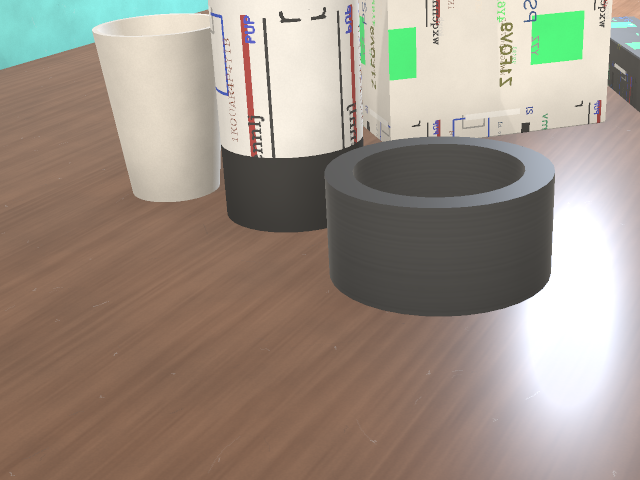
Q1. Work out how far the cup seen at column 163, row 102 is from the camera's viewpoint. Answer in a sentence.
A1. The distance between the lens and the cup seen at column 163, row 102 is 53.0 cm.

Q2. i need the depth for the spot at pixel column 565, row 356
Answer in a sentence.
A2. Looking through the camera, the spot at pixel column 565, row 356 is about 37.3 cm away.

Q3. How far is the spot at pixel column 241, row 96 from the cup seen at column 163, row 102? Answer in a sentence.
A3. The direct distance between the spot at pixel column 241, row 96 and the cup seen at column 163, row 102 works out to 6.3 cm.

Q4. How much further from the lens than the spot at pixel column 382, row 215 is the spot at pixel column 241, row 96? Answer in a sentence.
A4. Along the depth axis, the spot at pixel column 241, row 96 lies beyond the spot at pixel column 382, row 215 by 8.6 cm.

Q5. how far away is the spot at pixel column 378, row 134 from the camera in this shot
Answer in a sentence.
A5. The spot at pixel column 378, row 134 is at a depth of 65.1 cm.

